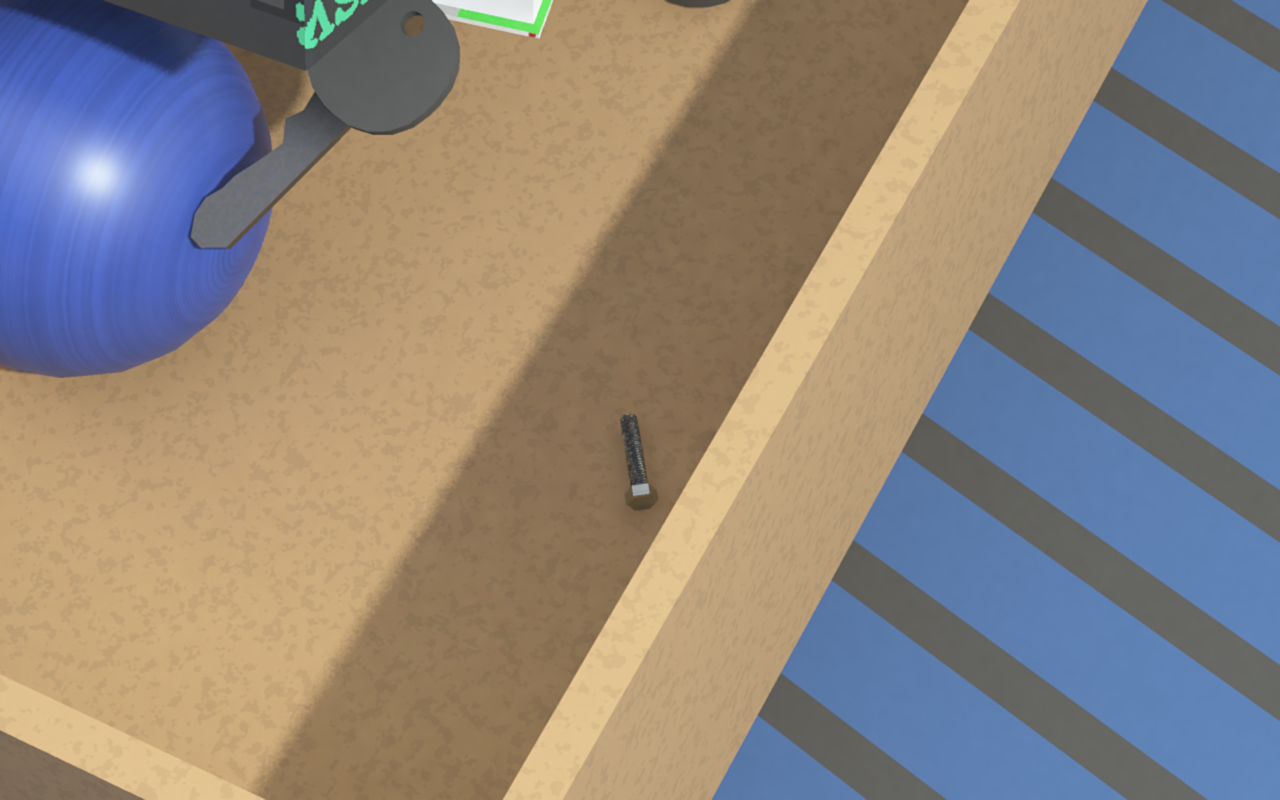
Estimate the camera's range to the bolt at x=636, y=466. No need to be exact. Close to 51 centimetres.
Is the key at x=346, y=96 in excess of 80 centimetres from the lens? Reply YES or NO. NO
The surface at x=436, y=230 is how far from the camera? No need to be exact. The surface at x=436, y=230 sits about 54 centimetres away.
